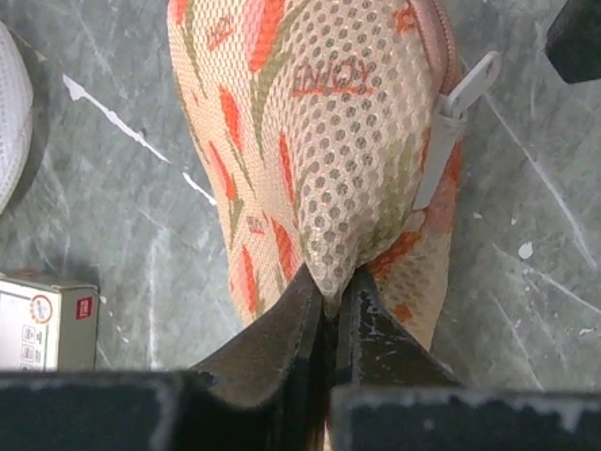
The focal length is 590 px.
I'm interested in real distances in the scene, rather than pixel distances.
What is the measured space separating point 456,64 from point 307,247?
50mm

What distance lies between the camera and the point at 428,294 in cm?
16.4

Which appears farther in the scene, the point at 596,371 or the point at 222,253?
the point at 222,253

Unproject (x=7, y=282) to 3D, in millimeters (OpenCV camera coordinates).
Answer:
(-176, 34, 375)

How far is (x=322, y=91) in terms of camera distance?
119 millimetres

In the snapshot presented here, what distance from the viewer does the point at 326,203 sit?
115 mm

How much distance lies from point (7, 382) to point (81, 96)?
38.3cm

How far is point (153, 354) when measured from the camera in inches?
14.79

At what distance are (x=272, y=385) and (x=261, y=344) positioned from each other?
0.02 m

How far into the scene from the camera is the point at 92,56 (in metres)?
0.38

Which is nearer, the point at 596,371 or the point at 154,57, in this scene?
the point at 596,371

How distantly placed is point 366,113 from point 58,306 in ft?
0.98

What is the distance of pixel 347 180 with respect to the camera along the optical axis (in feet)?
0.37

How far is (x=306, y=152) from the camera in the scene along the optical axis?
11.9 centimetres

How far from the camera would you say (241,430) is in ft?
0.15

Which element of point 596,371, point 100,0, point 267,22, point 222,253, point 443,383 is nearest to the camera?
point 443,383

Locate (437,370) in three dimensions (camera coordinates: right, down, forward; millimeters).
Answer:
(18, 19, 76)

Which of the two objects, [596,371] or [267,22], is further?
[596,371]

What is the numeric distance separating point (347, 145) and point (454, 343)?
0.21 m

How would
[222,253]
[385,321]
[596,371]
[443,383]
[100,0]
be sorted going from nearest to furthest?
[443,383] < [385,321] < [596,371] < [222,253] < [100,0]

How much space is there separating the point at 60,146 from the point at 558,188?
310 mm

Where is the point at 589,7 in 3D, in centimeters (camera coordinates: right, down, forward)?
(5.2, -3.9, 9.8)

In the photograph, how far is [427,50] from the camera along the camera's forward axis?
0.12 metres
